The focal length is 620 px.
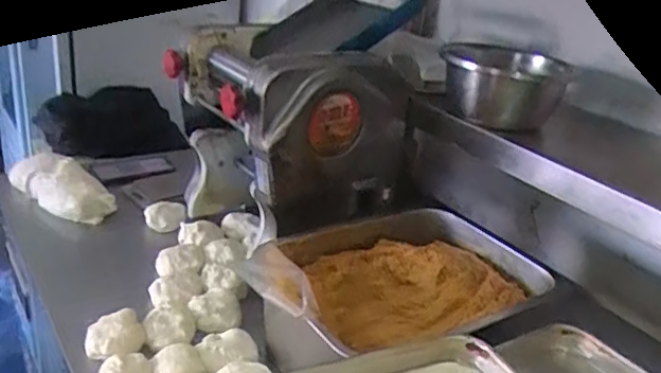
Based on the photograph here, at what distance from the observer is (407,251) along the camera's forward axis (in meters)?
0.894

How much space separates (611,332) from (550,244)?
22.8cm

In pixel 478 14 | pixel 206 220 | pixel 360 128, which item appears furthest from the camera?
pixel 478 14

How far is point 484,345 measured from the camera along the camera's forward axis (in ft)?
2.107

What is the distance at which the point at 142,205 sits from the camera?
3.765 ft

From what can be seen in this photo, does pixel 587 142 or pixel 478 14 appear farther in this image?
pixel 478 14

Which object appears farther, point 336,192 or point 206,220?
point 206,220

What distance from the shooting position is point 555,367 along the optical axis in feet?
2.290

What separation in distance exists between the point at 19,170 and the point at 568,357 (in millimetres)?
1098

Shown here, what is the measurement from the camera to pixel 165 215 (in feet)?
3.767

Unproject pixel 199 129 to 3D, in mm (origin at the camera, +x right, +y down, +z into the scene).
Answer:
(-232, -101, 1094)

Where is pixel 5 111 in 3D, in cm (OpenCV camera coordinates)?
(-92.6, -21.3, 175.9)

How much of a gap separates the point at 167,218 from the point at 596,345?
0.757 metres

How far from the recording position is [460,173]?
1.305 meters

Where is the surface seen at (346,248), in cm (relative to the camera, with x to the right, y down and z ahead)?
(2.3, 8.8, 87.8)

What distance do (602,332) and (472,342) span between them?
48.8 cm

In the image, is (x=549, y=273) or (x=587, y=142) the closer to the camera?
(x=549, y=273)

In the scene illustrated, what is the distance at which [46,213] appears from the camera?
110.8 centimetres

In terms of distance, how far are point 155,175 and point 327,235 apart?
0.609 metres

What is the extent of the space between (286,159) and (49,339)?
2.444 feet

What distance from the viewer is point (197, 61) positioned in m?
1.038

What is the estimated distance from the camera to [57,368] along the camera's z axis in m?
1.331

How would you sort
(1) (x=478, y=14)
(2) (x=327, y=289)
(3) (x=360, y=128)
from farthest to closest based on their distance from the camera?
(1) (x=478, y=14) > (3) (x=360, y=128) > (2) (x=327, y=289)
